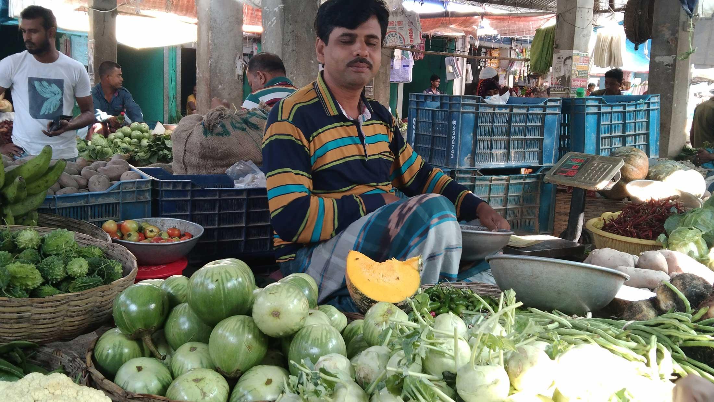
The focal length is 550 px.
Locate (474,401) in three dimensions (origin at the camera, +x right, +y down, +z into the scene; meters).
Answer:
(0.23, 0.40, 1.10)

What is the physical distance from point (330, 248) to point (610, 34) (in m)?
12.2

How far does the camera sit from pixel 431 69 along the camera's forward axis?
1709cm

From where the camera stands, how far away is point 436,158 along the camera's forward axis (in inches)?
180

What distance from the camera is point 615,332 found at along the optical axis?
1.50 meters

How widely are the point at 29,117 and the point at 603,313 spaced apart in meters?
4.39

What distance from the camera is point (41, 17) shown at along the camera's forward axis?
4180 mm

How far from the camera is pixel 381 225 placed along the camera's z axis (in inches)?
95.7

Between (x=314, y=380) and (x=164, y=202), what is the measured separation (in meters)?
2.51

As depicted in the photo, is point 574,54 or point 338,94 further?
point 574,54

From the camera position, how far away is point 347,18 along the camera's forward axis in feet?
8.21

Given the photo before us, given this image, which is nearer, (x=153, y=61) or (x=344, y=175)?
(x=344, y=175)

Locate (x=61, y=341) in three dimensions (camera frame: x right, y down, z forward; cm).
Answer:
(-111, 53, 209)

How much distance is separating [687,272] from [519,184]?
2.03 metres

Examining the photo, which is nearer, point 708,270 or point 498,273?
point 498,273

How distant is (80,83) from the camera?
14.9 ft

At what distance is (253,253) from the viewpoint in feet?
11.8

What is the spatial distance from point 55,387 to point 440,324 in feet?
3.15

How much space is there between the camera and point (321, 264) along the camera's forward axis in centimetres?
251

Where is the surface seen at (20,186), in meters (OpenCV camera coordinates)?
(-1.63, -0.07, 2.68)

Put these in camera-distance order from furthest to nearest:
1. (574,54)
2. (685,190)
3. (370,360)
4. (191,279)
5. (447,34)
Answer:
(447,34) → (574,54) → (685,190) → (191,279) → (370,360)

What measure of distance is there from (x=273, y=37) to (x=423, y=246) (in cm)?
337

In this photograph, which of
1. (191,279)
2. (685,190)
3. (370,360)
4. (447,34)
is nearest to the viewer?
(370,360)
